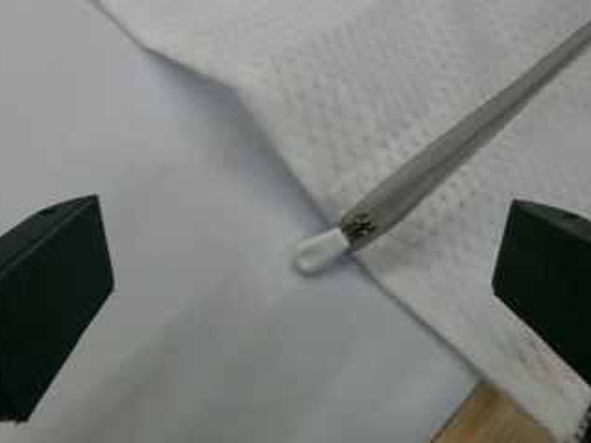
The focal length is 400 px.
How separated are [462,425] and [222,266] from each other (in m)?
0.089

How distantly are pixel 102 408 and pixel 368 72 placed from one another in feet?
0.549

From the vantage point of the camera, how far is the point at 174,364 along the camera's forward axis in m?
0.121

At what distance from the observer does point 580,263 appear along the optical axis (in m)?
0.074

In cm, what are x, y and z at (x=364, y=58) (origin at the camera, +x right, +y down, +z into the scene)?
(3.2, -7.6, 18.9)

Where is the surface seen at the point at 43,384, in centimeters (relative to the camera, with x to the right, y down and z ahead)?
(-4.5, 2.9, 6.8)

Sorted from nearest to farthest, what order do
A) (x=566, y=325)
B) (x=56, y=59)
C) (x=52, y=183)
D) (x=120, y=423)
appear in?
(x=566, y=325) < (x=120, y=423) < (x=52, y=183) < (x=56, y=59)

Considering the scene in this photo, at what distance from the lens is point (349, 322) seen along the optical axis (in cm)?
13.2

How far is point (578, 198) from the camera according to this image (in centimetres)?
16.2

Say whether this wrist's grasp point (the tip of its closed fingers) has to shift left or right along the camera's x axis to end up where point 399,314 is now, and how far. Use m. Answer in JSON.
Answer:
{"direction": "right", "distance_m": 0.030}

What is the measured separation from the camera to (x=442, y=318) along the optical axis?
135 millimetres

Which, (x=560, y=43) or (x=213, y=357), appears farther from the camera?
(x=560, y=43)

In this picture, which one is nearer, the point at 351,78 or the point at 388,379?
the point at 388,379

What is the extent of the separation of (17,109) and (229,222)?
104mm

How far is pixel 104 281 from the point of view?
0.295ft

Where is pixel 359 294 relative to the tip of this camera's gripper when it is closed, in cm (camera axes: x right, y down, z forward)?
(1.7, 2.3, 2.5)

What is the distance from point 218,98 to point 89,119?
54mm

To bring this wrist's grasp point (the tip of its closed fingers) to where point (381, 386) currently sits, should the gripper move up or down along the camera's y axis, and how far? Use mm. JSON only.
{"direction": "down", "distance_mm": 49}

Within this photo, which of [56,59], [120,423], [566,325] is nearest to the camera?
[566,325]

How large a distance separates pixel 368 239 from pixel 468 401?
0.195ft

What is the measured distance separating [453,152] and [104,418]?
0.513 feet

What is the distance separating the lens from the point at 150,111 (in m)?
0.165

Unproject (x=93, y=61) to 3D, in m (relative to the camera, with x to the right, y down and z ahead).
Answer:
(-0.092, -0.072, 0.176)

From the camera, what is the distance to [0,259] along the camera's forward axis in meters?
0.062

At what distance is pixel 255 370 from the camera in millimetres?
123

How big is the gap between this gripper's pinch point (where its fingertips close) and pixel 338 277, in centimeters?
3.4

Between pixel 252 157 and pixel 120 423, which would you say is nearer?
pixel 120 423
